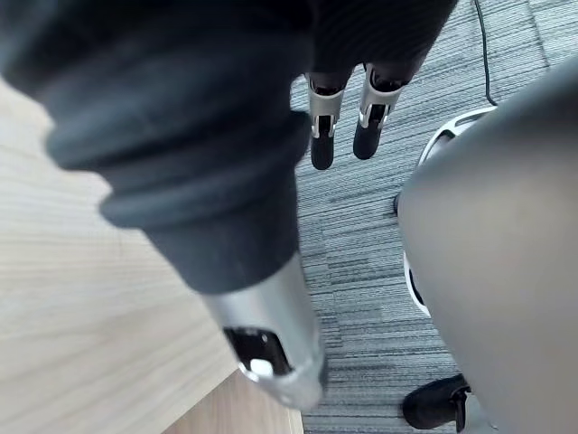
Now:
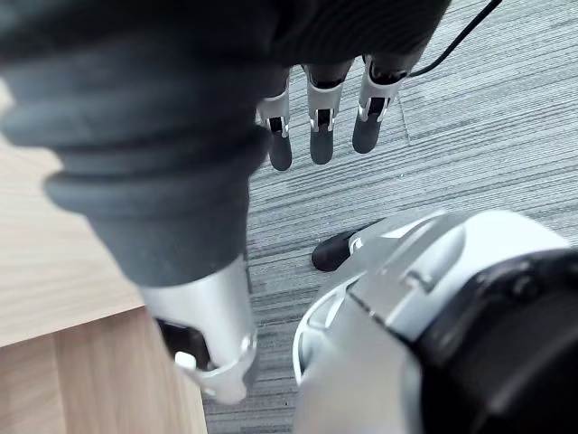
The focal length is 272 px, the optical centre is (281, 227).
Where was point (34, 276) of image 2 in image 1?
hidden
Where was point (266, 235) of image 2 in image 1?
[391, 233]
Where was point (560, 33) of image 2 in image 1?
out of view
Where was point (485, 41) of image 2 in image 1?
out of view
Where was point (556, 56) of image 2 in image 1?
out of view
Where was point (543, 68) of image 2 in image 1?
out of view
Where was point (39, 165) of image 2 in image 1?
hidden
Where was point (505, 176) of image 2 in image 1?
out of view
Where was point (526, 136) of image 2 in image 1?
out of view
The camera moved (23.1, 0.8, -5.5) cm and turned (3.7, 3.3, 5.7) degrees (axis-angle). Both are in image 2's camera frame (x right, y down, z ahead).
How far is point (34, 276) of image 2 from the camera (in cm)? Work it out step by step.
Same point in image 1: hidden, so can't triangulate
Depth by eye ~ 38.5 cm
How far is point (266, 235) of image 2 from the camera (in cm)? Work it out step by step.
Same point in image 1: (391, 233)
Lens distortion: small
With the camera's turn undone = (391, 233) rotated by (-3.7, -3.3, -5.7) degrees = (374, 240)
Disparity in x = 374 - 266 = 108 px
Pixels from centre = 374 - 281 = 93 px
Depth = (focal length * move right - pixels from centre * move ahead) / disparity = (272 * 23.1 - 93 * (-5.5)) / 108 = (6283.2 - (-511.5)) / 108 = 6794.7 / 108 = 62.9 cm
